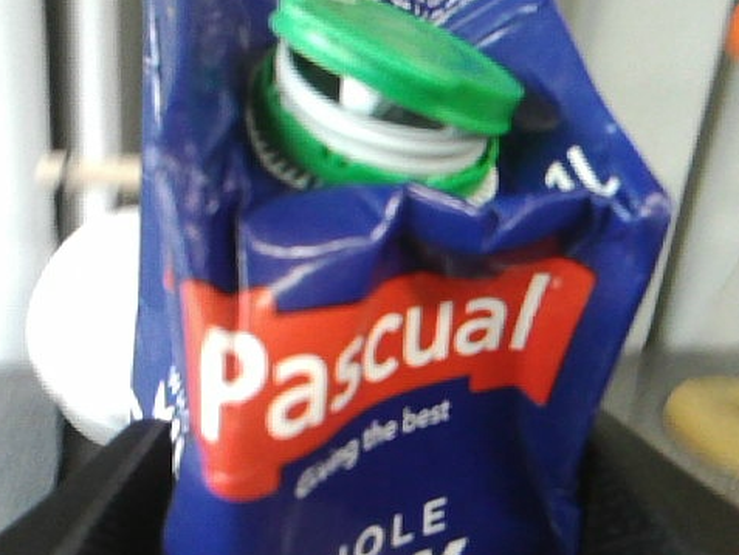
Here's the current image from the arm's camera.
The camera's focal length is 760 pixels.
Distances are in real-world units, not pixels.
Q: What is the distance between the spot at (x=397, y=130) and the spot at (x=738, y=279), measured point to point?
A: approximately 68.2 cm
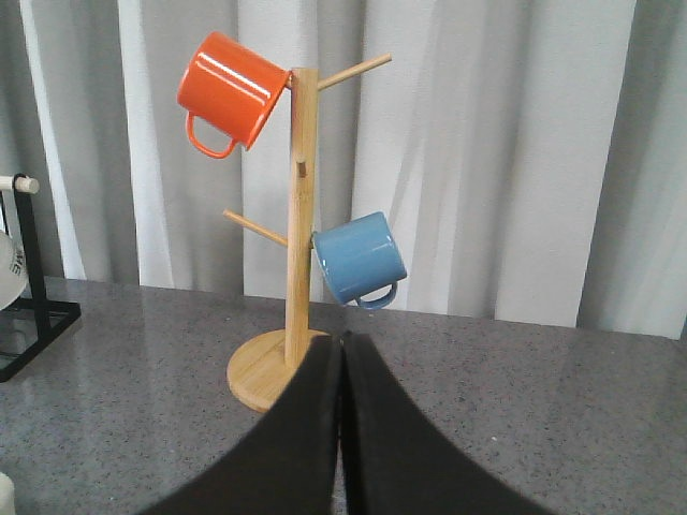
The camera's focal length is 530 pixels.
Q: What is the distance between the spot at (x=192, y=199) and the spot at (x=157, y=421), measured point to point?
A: approximately 29.2 cm
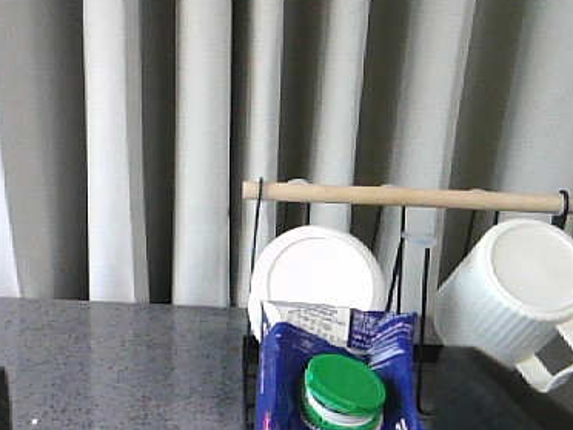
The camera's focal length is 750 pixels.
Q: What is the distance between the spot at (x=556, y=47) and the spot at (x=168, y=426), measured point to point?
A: approximately 44.1 cm
